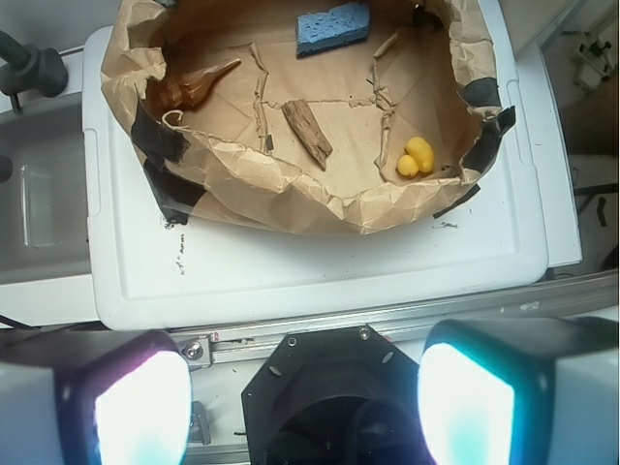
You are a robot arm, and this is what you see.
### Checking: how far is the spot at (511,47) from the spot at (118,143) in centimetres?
45.6 cm

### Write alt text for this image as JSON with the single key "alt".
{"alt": "Brown paper container with a few small objects inside, seen from above between two glowing gripper fingers"}

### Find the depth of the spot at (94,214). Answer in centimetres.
33.6 cm

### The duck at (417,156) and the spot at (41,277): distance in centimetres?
42.3 cm

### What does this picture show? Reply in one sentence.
A view from above a gripper shows an open brown paper bag or box on a white surface, holding a blue sponge-like block, a piece of wood, a small yellow object and a shiny brown shell-like object.

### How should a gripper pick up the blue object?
Grip it gently across its narrower sides, since it looks like a soft sponge.

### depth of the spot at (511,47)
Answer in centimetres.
33.7 cm

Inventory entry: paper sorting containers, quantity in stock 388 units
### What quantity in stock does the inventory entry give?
388 units

